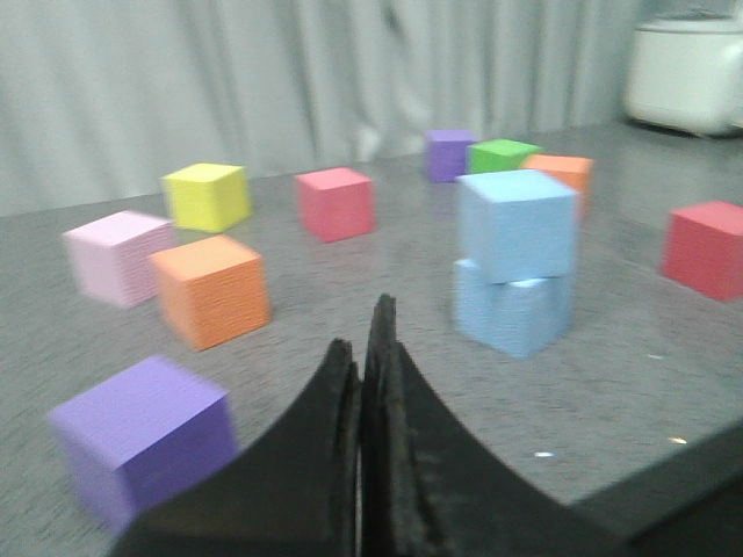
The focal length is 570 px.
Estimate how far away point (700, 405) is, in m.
0.357
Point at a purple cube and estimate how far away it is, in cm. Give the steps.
Position in the image: (143, 435)
Opposite edges: (72, 477), (226, 393)
Size in the image = sqrt((226 - 72)^2 + (477 - 393)^2) = 175 px
Actual size ≈ 8.5 cm
Depth = focal length * actual size / size in the image = 570 * 8.5 / 175 = 27.7 cm
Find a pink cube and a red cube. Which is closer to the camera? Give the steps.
Pink cube: at (337, 196), depth ≈ 58.9 cm
Red cube: at (702, 255), depth ≈ 47.5 cm
Comparison: 47.5 < 58.9
Answer: red cube
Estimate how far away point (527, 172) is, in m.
0.415
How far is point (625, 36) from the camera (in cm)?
106.7
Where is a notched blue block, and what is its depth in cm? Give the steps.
Position in the image: (517, 214)
Opposite edges: (458, 227), (576, 225)
Size in the image = sqrt((576 - 458)^2 + (227 - 225)^2) = 118 px
Actual size ≈ 8.1 cm
Depth = focal length * actual size / size in the image = 570 * 8.1 / 118 = 39.1 cm
